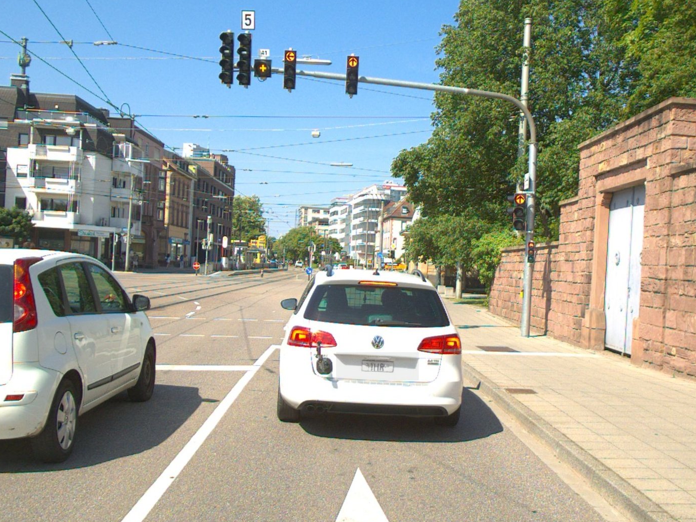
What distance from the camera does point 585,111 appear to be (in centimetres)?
2845

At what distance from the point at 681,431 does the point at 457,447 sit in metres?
2.00

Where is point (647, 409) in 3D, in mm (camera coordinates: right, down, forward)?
(3070, 1447, 8251)

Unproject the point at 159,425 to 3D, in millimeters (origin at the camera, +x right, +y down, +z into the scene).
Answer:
(-1746, 1455, 7585)

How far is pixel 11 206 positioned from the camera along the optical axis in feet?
245

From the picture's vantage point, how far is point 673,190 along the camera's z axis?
12.1m

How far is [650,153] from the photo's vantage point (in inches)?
507

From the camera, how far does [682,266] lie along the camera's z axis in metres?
11.5

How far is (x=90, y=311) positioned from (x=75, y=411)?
1179 mm

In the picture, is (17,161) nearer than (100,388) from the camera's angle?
No

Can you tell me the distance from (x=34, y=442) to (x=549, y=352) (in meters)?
10.1

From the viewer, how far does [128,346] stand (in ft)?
25.7

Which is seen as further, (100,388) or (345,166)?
(345,166)

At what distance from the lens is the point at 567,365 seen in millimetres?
12283

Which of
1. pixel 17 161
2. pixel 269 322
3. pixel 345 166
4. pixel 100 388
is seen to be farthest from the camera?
pixel 17 161

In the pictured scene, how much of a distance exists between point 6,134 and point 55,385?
246 feet

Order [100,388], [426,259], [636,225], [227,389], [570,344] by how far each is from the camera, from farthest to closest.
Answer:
[426,259], [570,344], [636,225], [227,389], [100,388]

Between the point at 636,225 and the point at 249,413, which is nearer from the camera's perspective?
the point at 249,413

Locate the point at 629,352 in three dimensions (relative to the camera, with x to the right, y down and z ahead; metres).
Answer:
(5.06, 1.56, 14.48)

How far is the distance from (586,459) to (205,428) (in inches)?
133

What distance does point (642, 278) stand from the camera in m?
13.6

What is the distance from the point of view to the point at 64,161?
7283cm

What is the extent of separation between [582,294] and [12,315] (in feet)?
41.1
